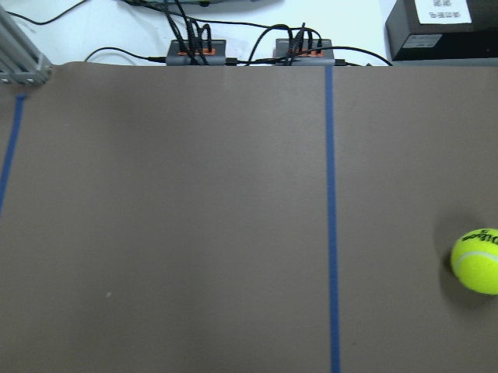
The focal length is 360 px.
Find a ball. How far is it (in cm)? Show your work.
Location: (475, 252)
Edges: (474, 231), (474, 290)
Size in pixels = 290 - 231 = 59 px
Physical size ~ 6.1 cm
Distance = focal length * physical size / size in pixels = 360 * 6.1 / 59 = 37.2 cm
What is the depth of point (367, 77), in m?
0.47
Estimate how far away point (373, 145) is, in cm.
44.9
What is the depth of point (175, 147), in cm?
45.0
